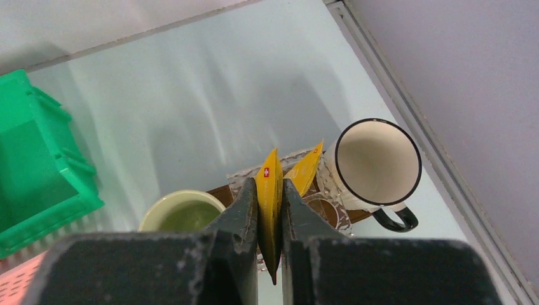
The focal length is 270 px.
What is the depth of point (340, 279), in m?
0.031
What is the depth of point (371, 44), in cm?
49.9
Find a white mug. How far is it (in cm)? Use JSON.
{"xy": [371, 166], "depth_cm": 30.2}
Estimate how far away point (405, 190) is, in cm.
26.3
